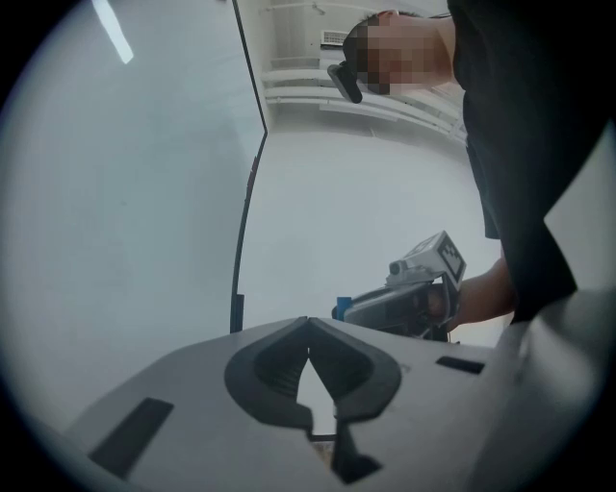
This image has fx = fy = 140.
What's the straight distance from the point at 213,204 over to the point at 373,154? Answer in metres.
About 1.453 m
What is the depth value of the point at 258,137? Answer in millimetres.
About 396 mm
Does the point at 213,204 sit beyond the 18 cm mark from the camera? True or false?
True
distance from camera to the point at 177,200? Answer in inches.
About 5.9 in
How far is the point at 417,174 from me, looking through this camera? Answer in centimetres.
About 112.3 cm
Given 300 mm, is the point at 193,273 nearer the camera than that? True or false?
True
